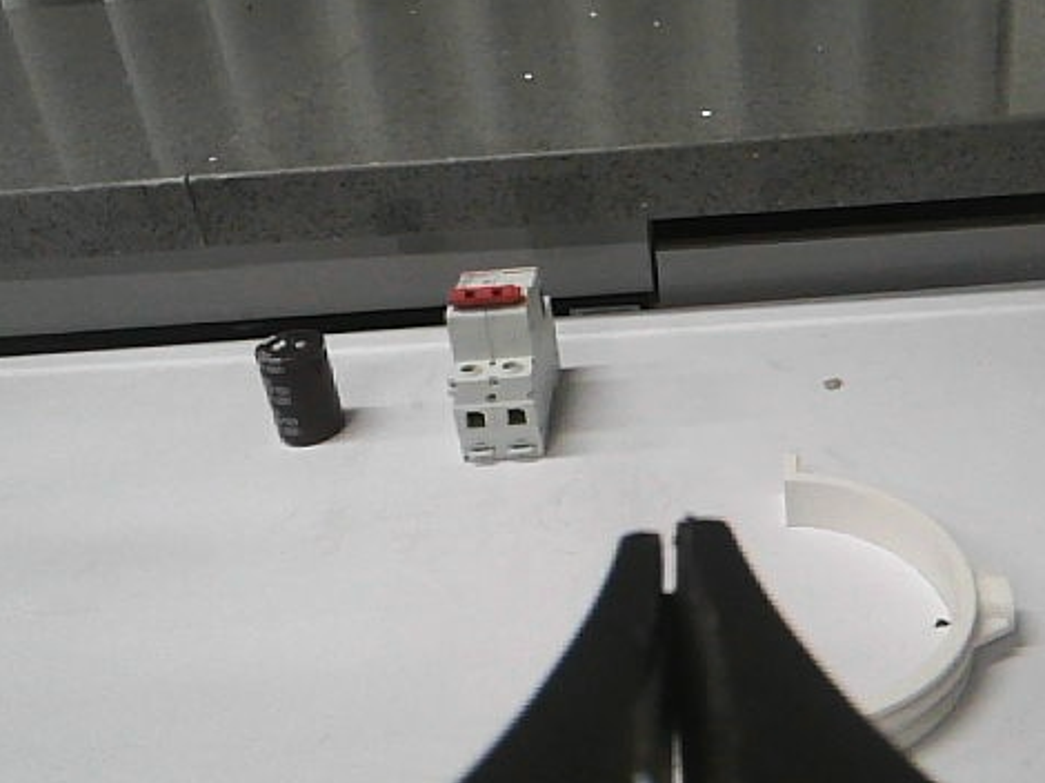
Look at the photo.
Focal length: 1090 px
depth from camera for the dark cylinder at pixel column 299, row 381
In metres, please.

Roughly 0.489 metres from the viewpoint.

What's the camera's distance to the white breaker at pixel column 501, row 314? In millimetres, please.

461 millimetres, roughly.

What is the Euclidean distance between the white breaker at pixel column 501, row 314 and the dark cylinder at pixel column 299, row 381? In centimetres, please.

Looks like 10.2 centimetres.

